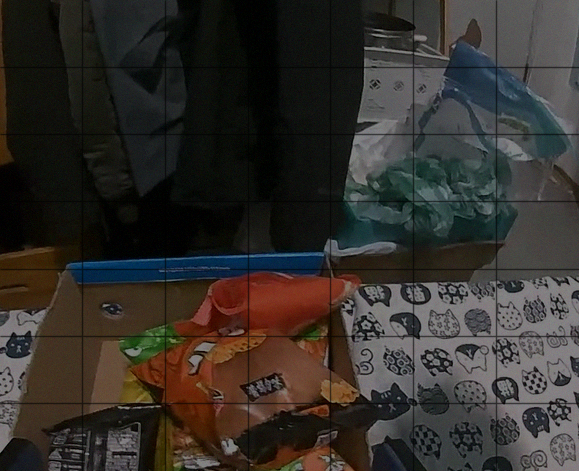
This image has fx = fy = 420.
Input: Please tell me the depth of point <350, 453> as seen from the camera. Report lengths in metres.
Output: 0.240
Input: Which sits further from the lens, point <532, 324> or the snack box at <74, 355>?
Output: point <532, 324>
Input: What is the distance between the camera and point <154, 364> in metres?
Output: 0.272
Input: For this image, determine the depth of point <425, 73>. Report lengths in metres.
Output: 0.795
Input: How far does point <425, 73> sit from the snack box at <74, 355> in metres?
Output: 0.815
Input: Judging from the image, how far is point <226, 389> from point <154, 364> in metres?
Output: 0.091
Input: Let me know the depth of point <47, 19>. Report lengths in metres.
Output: 0.445
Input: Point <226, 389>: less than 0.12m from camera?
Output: nope
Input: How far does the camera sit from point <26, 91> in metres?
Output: 0.488
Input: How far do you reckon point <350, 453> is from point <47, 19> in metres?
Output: 0.610
